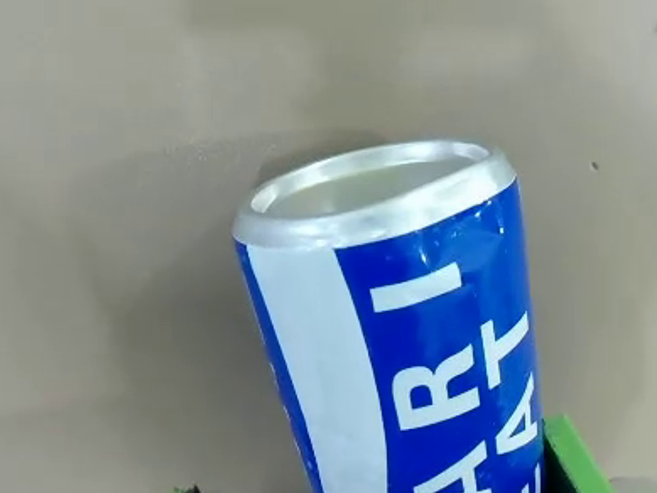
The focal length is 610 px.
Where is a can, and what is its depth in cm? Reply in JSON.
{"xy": [380, 252], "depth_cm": 9.1}
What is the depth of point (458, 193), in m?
0.090
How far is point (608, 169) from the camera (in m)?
0.139
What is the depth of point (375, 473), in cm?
10.5
